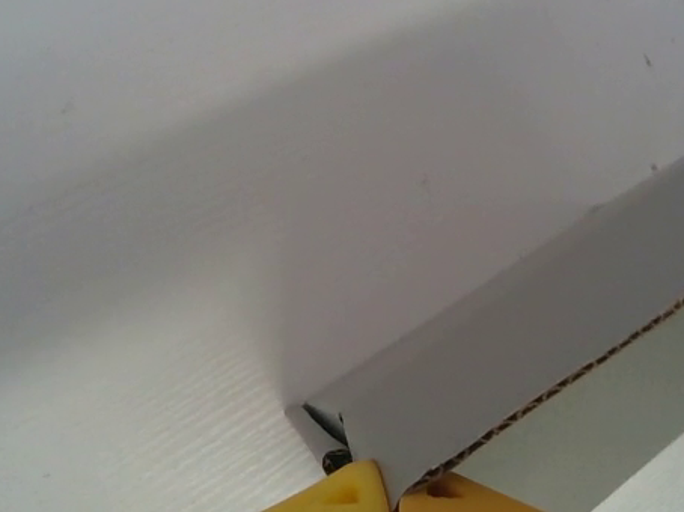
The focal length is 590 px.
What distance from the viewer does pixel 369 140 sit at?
0.23 metres

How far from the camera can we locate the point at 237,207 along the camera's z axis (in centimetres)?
21.4

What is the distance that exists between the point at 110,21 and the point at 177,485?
16.1cm

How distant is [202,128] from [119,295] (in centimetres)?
6.5

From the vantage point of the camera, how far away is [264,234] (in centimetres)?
21.4

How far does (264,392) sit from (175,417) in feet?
0.10

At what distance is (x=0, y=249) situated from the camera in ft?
0.65

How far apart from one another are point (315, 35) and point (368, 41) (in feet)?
0.07

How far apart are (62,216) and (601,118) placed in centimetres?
21.3

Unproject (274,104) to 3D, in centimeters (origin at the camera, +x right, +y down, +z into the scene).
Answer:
(-2.4, -5.5, 22.0)

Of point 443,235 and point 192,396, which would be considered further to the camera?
point 443,235

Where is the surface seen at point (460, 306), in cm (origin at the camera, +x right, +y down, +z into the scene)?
(4.5, 1.9, 22.4)

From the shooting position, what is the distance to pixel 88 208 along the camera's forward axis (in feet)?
0.67

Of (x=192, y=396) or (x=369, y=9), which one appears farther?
(x=369, y=9)

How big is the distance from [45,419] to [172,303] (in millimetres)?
54

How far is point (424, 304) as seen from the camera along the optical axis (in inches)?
8.75

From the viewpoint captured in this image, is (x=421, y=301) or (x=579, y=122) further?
(x=579, y=122)

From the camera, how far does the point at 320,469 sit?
0.21 meters

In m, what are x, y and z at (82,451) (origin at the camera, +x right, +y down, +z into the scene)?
(-0.085, 0.064, 0.195)

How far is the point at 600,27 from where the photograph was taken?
0.25 meters

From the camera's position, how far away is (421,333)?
8.60 inches
